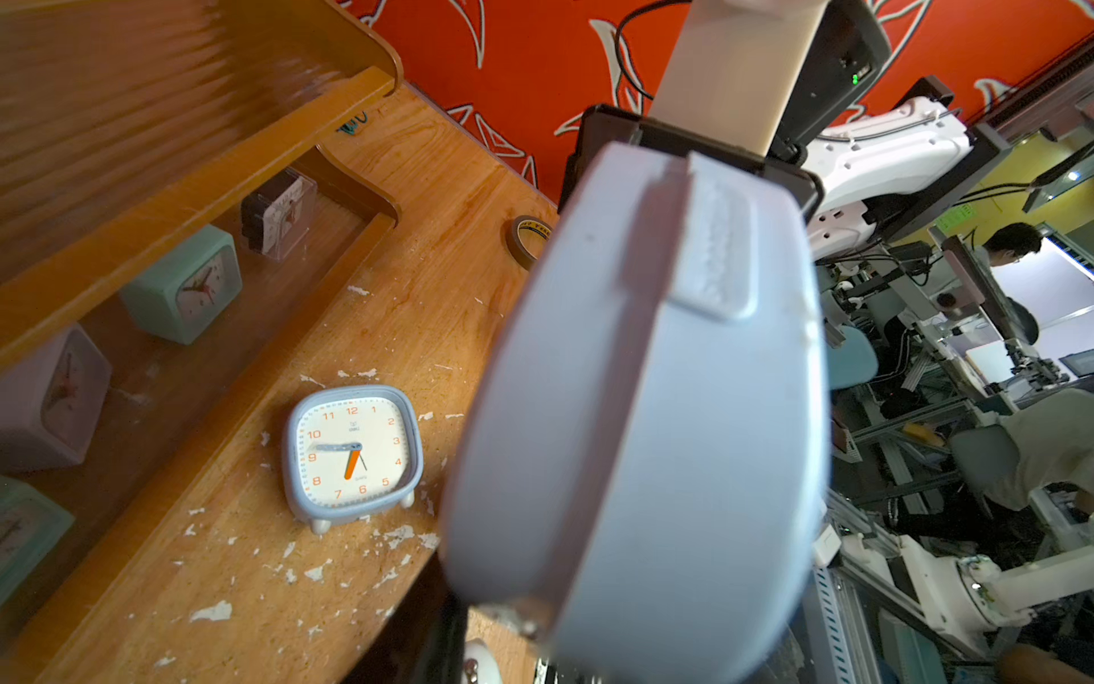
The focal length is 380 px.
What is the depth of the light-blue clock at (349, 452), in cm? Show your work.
True size ≈ 9.1 cm
Edges: (336, 388), (363, 514)
Apparent size = sqrt((363 - 336)^2 + (514 - 388)^2) = 129 px
Distance from the camera = focal length * true size / apparent size = 380 * 9.1 / 129 = 26.8 cm
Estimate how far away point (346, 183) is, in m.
0.41
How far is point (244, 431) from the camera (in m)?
0.28
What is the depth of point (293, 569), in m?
0.26
